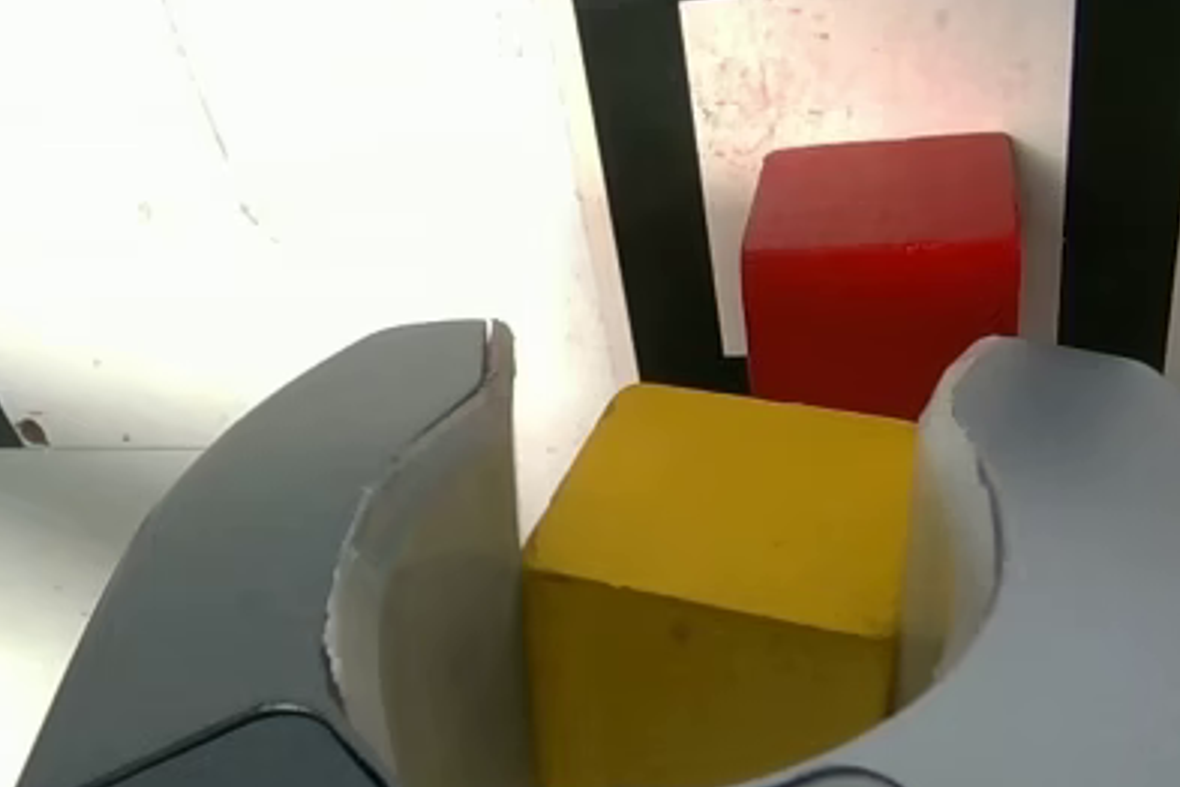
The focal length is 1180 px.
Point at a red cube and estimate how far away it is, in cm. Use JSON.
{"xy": [878, 244], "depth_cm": 17.2}
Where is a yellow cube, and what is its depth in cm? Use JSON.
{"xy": [713, 563], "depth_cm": 11.5}
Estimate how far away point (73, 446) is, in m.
0.30
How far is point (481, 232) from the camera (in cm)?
23.3
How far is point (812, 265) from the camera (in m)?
0.17
